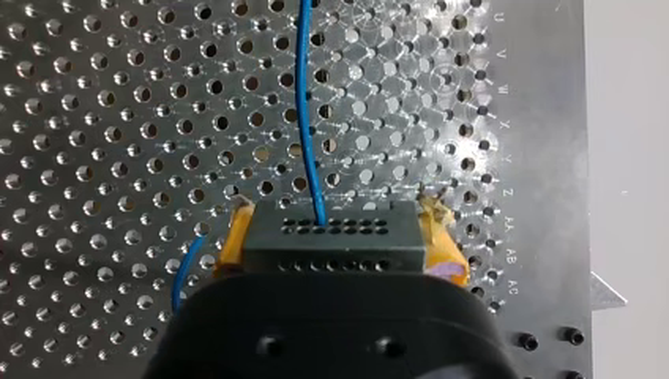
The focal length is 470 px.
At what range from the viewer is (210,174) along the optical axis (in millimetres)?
276

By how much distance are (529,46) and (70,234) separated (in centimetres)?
28.6

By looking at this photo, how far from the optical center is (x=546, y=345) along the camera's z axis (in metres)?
0.301

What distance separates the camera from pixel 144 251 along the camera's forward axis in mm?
279

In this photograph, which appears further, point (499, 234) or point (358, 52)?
point (499, 234)

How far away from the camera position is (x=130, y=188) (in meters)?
0.273

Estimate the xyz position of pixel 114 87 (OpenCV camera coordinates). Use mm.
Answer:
(-121, -60, 264)

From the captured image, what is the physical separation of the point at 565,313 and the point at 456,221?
3.66 inches

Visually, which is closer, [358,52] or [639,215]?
[358,52]

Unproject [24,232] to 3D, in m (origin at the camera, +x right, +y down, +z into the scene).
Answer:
(-0.178, 0.022, 0.274)

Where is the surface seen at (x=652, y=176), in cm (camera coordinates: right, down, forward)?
(20.4, -1.2, 30.3)

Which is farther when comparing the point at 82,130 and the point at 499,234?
the point at 499,234

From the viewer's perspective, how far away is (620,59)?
288mm

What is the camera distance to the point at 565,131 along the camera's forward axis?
281 millimetres

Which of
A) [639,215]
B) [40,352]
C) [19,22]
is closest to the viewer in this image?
[19,22]

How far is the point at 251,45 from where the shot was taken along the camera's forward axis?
266 millimetres

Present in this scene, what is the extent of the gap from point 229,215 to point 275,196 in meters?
0.029

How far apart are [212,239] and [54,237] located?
0.090 metres

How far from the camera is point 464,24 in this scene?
0.269m

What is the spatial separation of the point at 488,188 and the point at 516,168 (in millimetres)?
21

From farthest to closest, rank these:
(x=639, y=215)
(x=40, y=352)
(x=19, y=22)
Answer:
1. (x=639, y=215)
2. (x=40, y=352)
3. (x=19, y=22)

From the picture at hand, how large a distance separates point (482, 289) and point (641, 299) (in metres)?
0.117

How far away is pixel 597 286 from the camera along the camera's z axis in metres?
0.314
